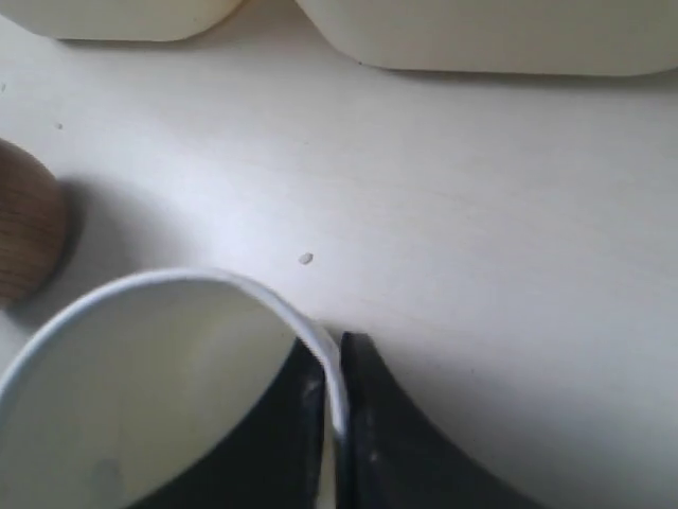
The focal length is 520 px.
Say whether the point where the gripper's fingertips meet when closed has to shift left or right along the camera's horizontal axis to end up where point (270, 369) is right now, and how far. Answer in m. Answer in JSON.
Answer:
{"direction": "left", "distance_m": 0.021}

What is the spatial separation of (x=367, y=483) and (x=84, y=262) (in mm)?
200

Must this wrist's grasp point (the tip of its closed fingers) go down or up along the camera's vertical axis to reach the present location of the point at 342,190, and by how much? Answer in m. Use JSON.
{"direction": "up", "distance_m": 0.047}

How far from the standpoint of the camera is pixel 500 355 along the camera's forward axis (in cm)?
15.5

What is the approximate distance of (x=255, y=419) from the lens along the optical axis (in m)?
0.081

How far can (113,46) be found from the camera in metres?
0.258

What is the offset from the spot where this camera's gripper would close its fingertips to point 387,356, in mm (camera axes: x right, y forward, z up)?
(17, 48, -8)

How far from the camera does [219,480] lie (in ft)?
0.211

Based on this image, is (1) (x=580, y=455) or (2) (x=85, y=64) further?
(2) (x=85, y=64)

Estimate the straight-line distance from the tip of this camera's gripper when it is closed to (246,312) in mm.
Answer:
50

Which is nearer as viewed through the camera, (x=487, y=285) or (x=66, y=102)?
(x=487, y=285)

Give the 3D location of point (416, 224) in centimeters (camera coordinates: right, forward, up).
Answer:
(2.7, 17.5, 0.3)

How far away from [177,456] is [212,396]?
0.019m

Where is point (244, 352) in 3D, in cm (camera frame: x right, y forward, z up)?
(-3.0, 16.7, -3.8)

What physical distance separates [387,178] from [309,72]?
58 millimetres

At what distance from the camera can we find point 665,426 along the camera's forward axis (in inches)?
5.35

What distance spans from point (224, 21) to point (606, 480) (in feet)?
0.723

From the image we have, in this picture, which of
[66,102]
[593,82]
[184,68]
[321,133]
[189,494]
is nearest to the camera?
[189,494]

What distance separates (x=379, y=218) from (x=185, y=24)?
122 mm

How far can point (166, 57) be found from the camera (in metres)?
0.241

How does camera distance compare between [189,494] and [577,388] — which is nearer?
[189,494]

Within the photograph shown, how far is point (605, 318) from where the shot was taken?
0.147 meters

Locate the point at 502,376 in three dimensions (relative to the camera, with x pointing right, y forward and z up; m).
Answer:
(0.048, 0.154, -0.042)

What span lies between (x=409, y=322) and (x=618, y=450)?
65 mm

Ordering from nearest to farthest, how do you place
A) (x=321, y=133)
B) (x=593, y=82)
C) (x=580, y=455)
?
(x=580, y=455)
(x=593, y=82)
(x=321, y=133)

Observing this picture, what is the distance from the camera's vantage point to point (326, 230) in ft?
0.616

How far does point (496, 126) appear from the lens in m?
0.173
